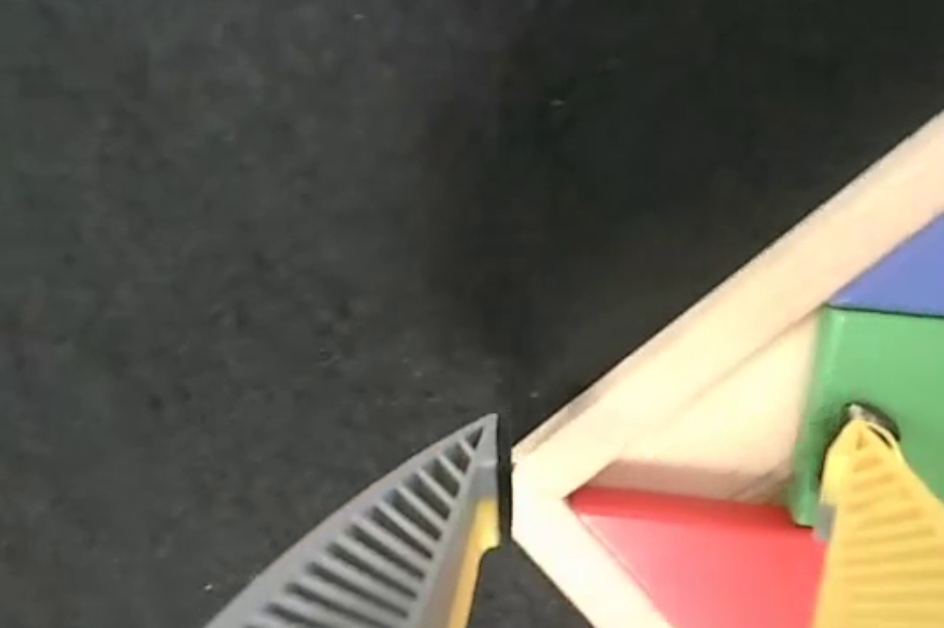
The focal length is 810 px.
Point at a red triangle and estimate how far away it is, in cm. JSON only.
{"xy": [701, 550], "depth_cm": 12.6}
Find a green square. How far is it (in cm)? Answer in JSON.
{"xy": [941, 389], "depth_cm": 11.7}
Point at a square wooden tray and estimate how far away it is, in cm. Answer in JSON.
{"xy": [799, 247], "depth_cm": 11.3}
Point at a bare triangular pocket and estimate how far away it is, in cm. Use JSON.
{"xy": [739, 426], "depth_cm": 12.5}
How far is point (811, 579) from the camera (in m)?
0.126
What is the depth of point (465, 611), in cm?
10.8
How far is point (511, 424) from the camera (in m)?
0.130
